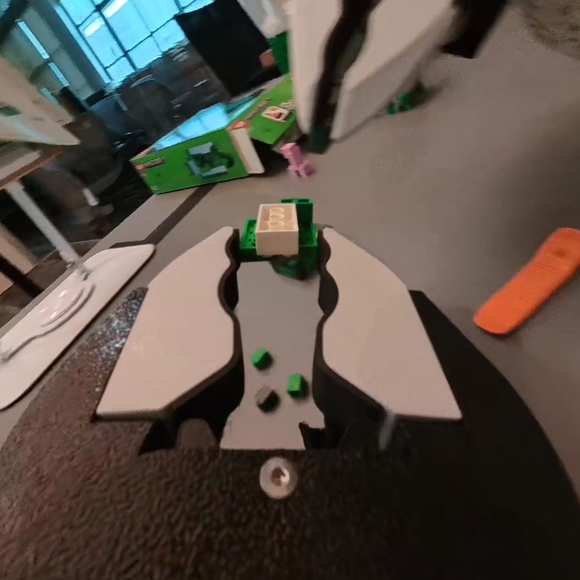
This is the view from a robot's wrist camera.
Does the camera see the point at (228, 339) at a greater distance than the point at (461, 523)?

yes

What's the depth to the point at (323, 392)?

The point at (323, 392) sits about 78 millimetres away.

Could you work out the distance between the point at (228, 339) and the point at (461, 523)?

Just about 52 millimetres.

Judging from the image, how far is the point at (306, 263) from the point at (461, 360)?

They're about 170 millimetres apart.

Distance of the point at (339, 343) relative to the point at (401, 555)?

I get 39 millimetres.

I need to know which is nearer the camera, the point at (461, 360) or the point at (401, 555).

The point at (401, 555) is closer to the camera.

